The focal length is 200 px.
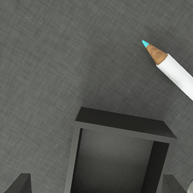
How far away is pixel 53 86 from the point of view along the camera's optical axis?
0.767 feet

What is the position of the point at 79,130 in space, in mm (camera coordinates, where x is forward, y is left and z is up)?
(192, 17, -34)

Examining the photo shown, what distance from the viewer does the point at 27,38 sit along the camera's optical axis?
22.3cm

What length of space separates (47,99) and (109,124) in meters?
0.087

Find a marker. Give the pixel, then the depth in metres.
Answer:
(187, 83), 0.208 metres

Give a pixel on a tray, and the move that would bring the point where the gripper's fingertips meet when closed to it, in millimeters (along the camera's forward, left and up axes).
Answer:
[118,153], offset (125, -27, -17)

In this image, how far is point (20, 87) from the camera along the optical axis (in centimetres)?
23.6

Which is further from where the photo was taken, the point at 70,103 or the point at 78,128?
the point at 70,103

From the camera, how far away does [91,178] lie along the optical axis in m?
0.256

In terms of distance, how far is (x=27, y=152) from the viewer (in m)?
0.256

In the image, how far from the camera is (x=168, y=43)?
21.6cm

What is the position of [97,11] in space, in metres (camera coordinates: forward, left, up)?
(0.212, -0.001, 0.093)

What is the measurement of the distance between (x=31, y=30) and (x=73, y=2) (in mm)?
56

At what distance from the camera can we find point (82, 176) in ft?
0.841

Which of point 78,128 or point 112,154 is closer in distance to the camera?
point 78,128

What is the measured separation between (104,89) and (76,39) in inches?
2.54

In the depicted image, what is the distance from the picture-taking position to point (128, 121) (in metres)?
0.214

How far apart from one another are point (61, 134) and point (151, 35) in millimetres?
159
